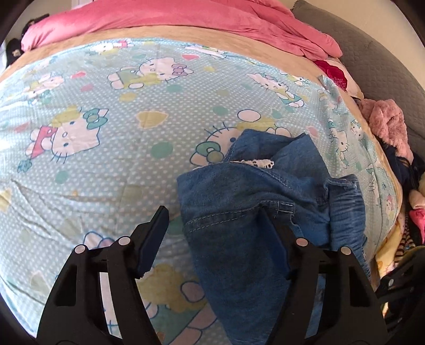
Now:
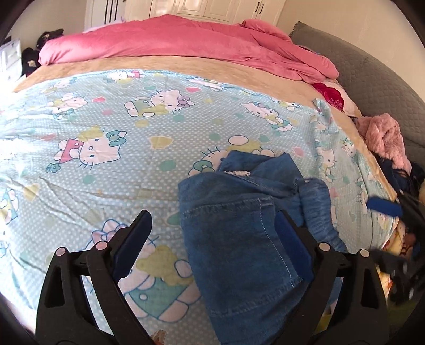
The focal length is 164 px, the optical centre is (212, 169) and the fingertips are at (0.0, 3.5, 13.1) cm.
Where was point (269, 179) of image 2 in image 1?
[294, 175]
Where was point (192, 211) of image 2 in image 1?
[202, 219]
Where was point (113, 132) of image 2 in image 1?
[91, 111]
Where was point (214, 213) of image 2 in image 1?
[232, 221]
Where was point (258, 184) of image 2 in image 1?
[285, 183]
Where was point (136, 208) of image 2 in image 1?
[122, 215]
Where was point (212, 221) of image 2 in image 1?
[230, 231]
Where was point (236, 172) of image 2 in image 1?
[257, 161]
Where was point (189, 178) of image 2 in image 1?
[193, 172]
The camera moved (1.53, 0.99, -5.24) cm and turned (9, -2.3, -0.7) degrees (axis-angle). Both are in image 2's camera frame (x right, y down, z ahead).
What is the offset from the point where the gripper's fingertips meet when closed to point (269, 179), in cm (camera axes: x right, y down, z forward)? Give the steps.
Match in image 1: (294, 175)
Lens distortion: too large to triangulate
Depth ≈ 19.4 cm
Right of the camera ≈ 7.0 cm
Down from the camera ≈ 1.3 cm
Offset = (right, down, depth) − fingertips = (7.0, 1.3, 19.4) − (0.0, 3.5, 13.1) = (7.0, -2.2, 6.3) cm
Between the fingers? no
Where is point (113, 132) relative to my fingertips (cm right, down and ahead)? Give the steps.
Match in image 1: (91, 111)
Lens distortion: too large to triangulate
Depth ≈ 21.8 cm
Right of the camera ≈ -15.6 cm
Down from the camera ≈ -5.8 cm
Offset = (right, down, depth) − fingertips = (-15.6, -5.8, 21.8) − (0.0, 3.5, 13.1) = (-15.6, -9.3, 8.7) cm
Between the fingers? no
